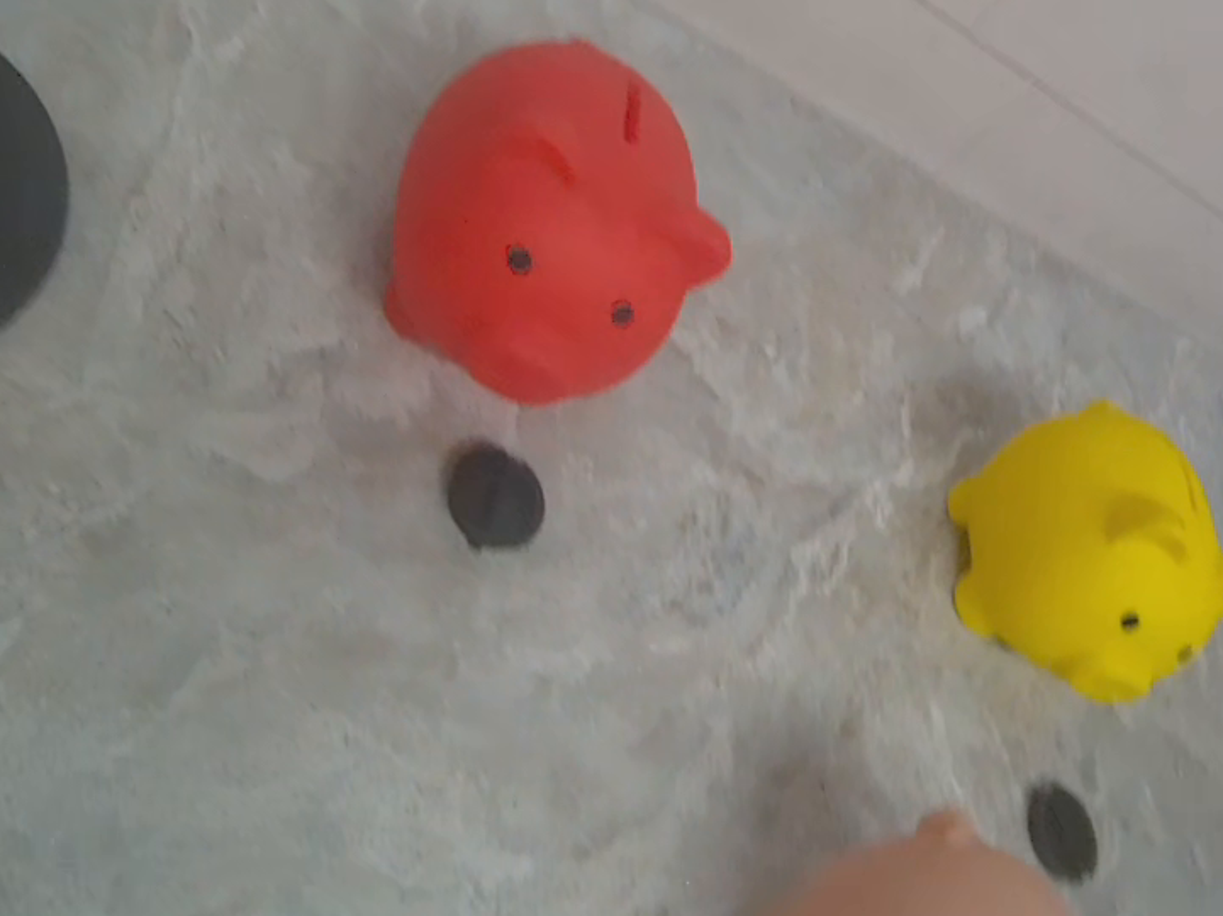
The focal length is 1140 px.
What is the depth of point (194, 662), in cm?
30.8
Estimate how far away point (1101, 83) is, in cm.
64.9
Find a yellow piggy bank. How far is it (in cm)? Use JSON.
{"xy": [1098, 582], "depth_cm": 45.9}
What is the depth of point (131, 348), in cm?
33.5
